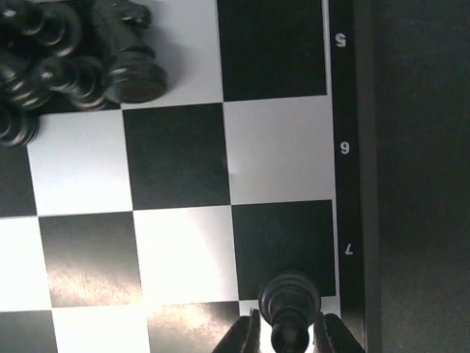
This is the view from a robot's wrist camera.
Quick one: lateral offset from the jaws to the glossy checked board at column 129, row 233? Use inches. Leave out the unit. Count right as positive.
-2.0
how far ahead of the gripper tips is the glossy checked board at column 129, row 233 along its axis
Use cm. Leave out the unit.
3.2
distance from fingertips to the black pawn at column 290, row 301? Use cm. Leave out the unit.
1.5
